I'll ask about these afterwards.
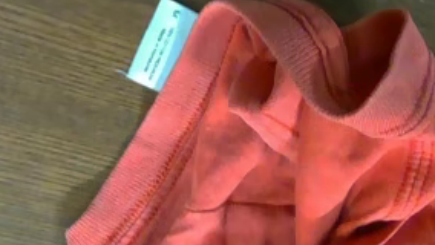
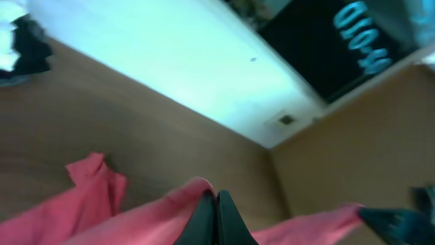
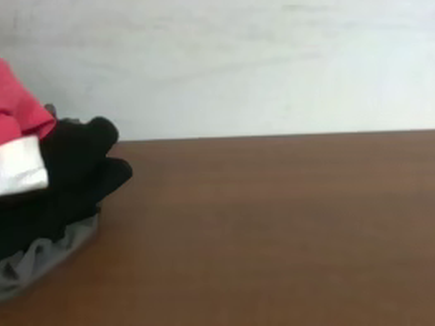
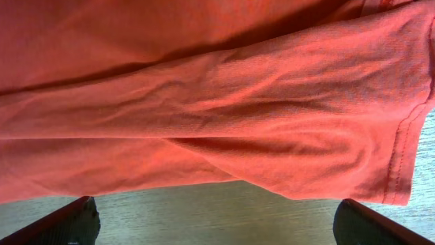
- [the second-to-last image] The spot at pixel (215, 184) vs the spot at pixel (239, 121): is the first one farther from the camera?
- Nope
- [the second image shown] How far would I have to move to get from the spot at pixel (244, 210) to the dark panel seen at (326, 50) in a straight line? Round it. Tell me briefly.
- Around 69 cm.
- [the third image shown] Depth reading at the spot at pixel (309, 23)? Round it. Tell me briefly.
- I'd say 59 cm.
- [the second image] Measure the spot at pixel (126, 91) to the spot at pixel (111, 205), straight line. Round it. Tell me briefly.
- It's about 38 cm.
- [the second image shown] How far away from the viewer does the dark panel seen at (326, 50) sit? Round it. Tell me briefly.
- The dark panel seen at (326, 50) sits about 86 cm away.
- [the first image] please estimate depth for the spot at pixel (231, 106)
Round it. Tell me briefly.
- The spot at pixel (231, 106) sits about 19 cm away.
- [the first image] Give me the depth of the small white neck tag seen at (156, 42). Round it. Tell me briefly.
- The camera is 20 cm from the small white neck tag seen at (156, 42).
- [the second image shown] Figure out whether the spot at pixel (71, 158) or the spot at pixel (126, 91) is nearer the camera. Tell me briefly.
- Looks like the spot at pixel (71, 158).
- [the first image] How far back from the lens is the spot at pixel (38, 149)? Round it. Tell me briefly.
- Approximately 19 cm.
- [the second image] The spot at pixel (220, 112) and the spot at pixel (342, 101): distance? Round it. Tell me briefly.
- Roughly 59 cm.
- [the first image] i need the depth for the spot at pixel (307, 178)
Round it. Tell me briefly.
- It's about 18 cm away.
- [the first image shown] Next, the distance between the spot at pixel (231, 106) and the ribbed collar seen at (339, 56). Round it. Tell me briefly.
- Around 4 cm, point to point.
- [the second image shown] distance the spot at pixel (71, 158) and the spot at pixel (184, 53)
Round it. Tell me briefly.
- approx 46 cm
